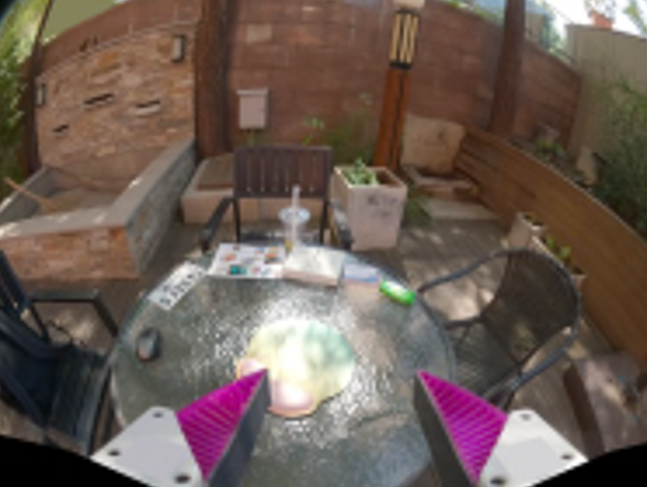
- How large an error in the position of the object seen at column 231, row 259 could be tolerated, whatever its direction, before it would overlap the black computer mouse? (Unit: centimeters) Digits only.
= 25.6
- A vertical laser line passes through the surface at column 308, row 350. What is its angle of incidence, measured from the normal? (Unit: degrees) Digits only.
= 1
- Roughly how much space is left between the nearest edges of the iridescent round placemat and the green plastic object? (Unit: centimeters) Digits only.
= 18.6
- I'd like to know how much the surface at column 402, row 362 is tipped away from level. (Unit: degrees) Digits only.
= 0
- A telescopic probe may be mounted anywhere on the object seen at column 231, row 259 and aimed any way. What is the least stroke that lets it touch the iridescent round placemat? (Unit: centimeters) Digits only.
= 17.7
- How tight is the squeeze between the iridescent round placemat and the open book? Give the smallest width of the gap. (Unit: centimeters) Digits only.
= 15.0
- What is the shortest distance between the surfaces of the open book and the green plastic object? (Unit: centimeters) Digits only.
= 11.0
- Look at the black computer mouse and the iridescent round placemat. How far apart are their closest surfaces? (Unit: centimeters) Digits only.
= 17.8
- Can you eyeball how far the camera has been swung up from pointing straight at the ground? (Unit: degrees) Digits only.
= 58
